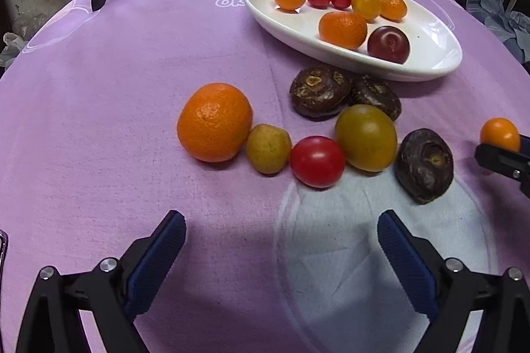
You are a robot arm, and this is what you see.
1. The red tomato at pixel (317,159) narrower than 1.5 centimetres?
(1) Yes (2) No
(2) No
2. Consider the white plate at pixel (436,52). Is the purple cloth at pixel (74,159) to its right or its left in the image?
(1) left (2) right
(1) left
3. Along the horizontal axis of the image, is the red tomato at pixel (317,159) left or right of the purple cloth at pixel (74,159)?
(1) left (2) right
(2) right
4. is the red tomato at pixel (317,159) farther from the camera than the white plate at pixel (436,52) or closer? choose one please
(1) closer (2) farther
(1) closer
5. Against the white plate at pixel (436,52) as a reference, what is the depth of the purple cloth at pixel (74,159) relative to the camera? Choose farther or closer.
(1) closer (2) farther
(1) closer
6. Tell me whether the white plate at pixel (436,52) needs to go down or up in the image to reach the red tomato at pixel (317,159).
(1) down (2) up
(1) down
